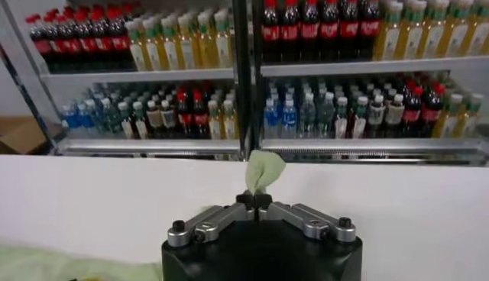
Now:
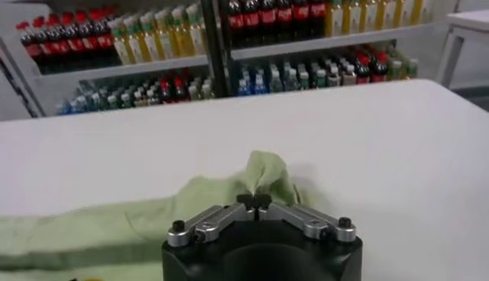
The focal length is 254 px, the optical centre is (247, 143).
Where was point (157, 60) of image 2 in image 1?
[175, 69]
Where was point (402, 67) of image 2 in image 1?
[462, 103]
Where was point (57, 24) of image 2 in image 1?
[70, 20]
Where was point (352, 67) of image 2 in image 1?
[401, 97]
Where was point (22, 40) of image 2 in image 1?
[31, 35]
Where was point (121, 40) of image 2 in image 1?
[138, 43]
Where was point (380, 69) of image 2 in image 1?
[434, 102]
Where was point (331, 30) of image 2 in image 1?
[382, 53]
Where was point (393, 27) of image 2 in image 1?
[459, 55]
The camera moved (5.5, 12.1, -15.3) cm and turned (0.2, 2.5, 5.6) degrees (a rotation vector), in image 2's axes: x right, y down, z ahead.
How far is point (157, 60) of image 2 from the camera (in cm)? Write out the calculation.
Match in image 1: (175, 69)
Lens distortion: small
With the camera's turn undone = (175, 69) rotated by (-0.2, -2.5, -5.6) degrees = (156, 77)
Parallax in y = 77 - 60 = 17 px
Pixels from centre = 77 - 143 = -66 px
Depth = (focal length · move down - pixels from centre · move ahead) / parallax = (254 · 12.1 - (-66) · (-15.3)) / 17 = (3073.4 - 1009.8) / 17 = 2063.6 / 17 = 121.4 cm
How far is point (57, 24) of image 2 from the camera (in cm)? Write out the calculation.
Match in image 1: (70, 20)
Lens distortion: small
With the camera's turn undone = (70, 20) rotated by (-0.2, -2.5, -5.6) degrees = (42, 36)
Parallax in x = 42 - 57 = -15 px
Pixels from centre = 42 - 247 = -205 px
Depth = (focal length · move right - pixels from centre · move ahead) / parallax = (254 · 5.5 - (-205) · (-15.3)) / (-15) = (1397 - 3136.5) / (-15) = -1739.5 / (-15) = 116.0 cm
